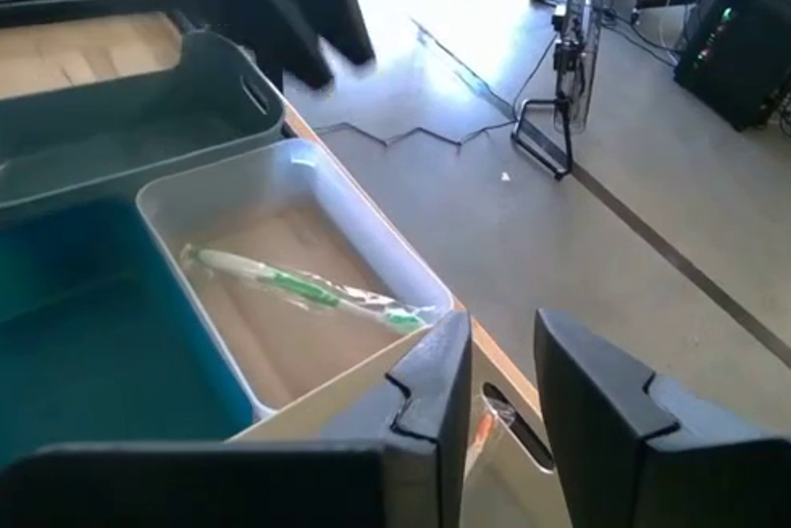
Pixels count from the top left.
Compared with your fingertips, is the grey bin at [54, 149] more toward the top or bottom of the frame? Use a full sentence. The grey bin at [54, 149] is nearer the top of the frame than the fingertips.
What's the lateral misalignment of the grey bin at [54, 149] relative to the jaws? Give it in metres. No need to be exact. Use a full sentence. To line the gripper up with the grey bin at [54, 149], it needs to move 0.33 m left.
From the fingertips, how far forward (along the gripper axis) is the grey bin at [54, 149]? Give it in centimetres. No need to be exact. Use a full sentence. In the pointing direction, the distance still to close between the jaws and the grey bin at [54, 149] is 30 cm.
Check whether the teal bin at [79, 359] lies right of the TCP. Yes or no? No.
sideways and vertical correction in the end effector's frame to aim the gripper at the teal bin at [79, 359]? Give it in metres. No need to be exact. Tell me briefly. Move 0.24 m left and 0.12 m down.
